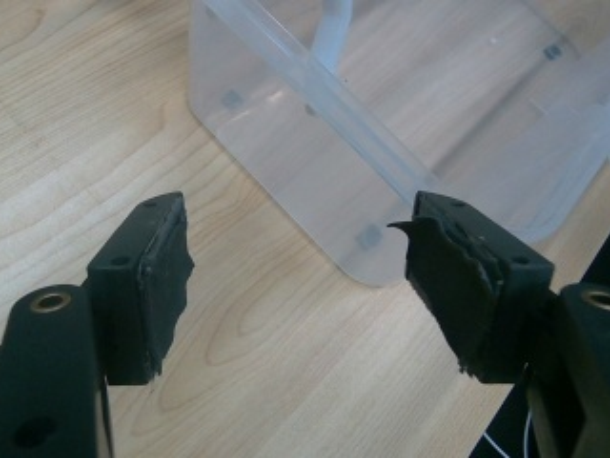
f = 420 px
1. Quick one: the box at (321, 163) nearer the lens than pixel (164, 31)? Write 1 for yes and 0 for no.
1
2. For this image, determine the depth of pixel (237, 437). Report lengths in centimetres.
That's 19.3cm.
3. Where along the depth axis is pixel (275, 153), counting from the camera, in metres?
Around 0.223m.
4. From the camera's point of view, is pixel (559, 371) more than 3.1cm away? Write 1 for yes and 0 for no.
1
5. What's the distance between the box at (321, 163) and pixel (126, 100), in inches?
Looks like 4.8in.
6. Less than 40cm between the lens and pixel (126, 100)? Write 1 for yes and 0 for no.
1
